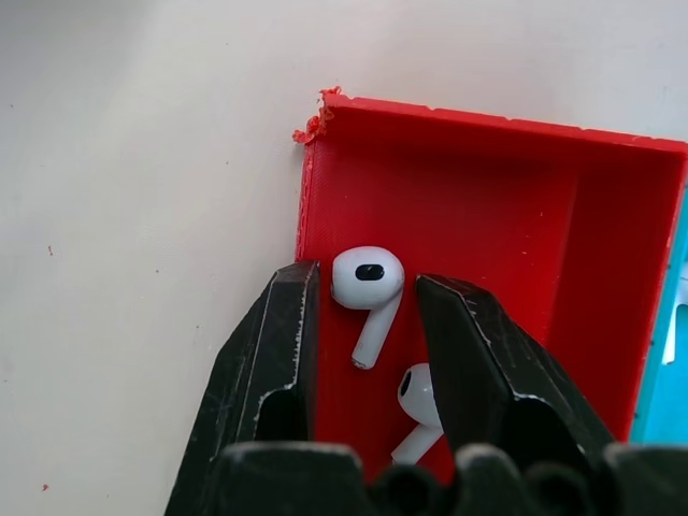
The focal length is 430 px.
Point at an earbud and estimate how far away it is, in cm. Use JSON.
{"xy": [367, 273], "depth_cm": 9.6}
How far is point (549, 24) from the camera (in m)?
0.107
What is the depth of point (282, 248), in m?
0.107
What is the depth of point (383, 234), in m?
0.106
